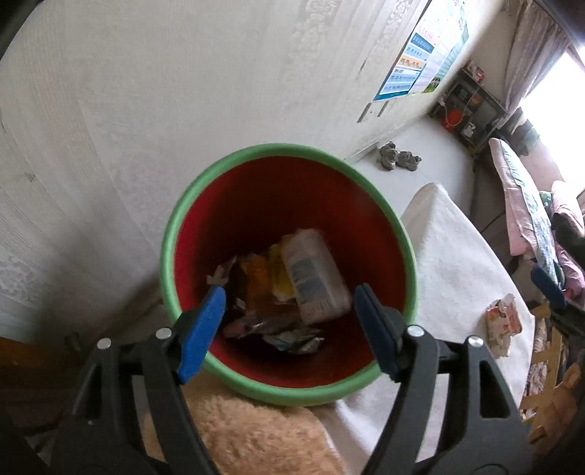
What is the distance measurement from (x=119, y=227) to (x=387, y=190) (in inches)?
40.54

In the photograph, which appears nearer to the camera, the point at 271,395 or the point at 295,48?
the point at 271,395

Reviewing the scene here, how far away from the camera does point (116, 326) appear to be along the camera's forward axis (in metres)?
0.417

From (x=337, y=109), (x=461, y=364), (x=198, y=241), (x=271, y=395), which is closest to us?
(x=461, y=364)

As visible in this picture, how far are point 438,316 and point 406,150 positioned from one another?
1.328 m

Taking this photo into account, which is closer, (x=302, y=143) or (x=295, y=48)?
(x=295, y=48)

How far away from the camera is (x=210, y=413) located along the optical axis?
95mm

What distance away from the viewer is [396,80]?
58.2cm

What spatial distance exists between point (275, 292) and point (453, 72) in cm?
223.8

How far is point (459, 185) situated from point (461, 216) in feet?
4.496

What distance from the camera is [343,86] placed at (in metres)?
0.414

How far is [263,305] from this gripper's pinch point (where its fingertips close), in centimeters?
17.6

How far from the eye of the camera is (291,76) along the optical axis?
28.8 centimetres

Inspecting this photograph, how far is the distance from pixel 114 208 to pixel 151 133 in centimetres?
11.3

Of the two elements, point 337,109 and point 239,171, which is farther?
point 337,109

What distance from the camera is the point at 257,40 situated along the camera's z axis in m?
0.192

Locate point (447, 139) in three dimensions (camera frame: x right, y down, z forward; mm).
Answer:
(1530, -884, 1691)

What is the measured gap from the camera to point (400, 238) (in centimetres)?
21.9

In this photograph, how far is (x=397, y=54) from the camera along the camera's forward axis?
430 mm

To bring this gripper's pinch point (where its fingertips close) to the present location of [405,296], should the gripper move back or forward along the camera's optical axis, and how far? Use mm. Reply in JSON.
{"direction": "forward", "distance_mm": 57}

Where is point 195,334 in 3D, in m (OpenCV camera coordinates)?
(-0.037, 0.041, 0.074)

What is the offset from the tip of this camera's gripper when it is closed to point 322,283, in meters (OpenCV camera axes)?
(0.037, 0.029, 0.128)

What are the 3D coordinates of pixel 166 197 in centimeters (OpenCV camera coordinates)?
(-18.8, -4.7, 29.9)

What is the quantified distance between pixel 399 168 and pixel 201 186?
118.2cm

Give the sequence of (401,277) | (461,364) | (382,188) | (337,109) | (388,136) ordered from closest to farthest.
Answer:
(461,364)
(401,277)
(337,109)
(382,188)
(388,136)

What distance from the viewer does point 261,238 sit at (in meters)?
0.343

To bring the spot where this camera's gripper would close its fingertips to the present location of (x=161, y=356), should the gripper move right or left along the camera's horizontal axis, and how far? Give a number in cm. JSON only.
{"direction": "left", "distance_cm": 4.3}
